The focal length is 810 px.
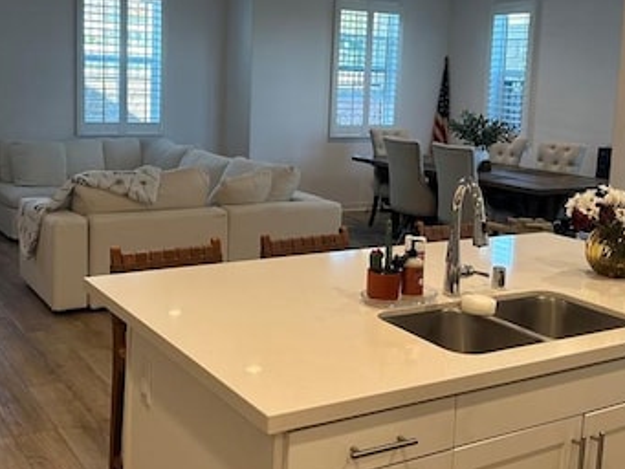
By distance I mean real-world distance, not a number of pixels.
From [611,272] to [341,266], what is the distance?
0.92 metres

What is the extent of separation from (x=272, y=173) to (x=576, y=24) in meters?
3.93

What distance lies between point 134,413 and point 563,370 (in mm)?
1151

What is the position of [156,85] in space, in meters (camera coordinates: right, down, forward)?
(-1.66, -1.59, 8.49)

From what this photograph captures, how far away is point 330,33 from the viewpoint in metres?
8.86

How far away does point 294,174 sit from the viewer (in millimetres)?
6066

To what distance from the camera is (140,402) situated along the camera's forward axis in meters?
2.27

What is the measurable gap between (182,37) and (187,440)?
713 centimetres

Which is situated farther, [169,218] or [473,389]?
[169,218]

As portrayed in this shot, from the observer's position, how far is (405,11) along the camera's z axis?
366 inches

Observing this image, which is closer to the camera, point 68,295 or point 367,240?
point 68,295

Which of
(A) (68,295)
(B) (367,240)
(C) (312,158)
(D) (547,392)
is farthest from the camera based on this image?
(C) (312,158)

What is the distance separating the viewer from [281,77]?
8.64 m

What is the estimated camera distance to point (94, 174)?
5.23m

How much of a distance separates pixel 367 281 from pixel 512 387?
23.6 inches

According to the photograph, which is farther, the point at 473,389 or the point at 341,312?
the point at 341,312

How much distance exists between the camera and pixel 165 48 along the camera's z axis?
8483mm

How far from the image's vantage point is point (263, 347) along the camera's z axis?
1976 mm

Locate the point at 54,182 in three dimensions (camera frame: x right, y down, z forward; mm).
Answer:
(-2387, -483, 7421)

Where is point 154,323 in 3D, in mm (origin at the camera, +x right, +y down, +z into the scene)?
(-407, 227, 2115)

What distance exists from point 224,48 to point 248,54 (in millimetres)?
556

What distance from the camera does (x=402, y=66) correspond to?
9473mm

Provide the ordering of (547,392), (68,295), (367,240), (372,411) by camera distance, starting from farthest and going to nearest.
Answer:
(367,240)
(68,295)
(547,392)
(372,411)
